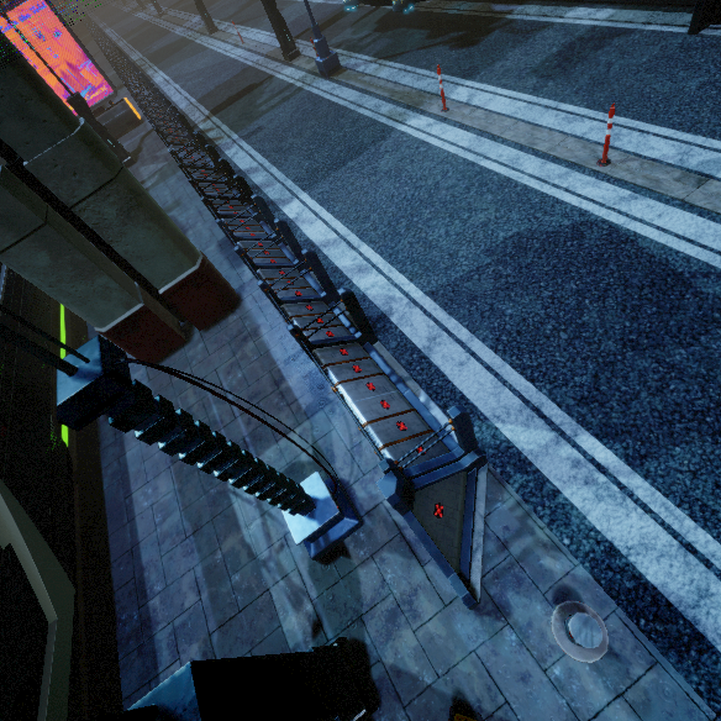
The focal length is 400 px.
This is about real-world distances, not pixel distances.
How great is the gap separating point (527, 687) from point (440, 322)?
13.8 feet

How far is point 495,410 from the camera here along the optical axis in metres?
5.00

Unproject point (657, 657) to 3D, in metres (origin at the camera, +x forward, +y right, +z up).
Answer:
(3.42, 2.50, -2.49)

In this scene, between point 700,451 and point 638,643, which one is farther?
point 700,451

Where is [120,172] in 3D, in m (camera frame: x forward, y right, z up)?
(5.55, -3.43, 2.70)

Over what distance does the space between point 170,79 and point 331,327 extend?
21807 millimetres

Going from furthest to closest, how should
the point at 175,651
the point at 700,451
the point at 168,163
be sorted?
the point at 168,163 > the point at 175,651 > the point at 700,451

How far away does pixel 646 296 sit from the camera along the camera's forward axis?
513 cm

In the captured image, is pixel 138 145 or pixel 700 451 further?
pixel 138 145

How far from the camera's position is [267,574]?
192 inches

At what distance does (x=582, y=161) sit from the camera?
22.3 ft

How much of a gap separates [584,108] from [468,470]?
763 centimetres

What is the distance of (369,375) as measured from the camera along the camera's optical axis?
534cm

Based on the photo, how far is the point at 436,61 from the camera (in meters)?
10.9

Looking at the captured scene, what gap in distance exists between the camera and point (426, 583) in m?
4.26

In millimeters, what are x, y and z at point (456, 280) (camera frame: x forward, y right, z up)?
(6342, 1546, 1292)

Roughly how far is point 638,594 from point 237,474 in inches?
148

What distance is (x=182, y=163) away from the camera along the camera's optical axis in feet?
34.8

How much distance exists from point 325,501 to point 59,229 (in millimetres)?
5465

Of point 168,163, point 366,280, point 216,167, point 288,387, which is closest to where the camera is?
point 288,387

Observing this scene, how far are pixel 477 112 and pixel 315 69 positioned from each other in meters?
8.01

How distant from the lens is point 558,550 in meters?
4.03

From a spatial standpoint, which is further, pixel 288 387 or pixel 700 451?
pixel 288 387
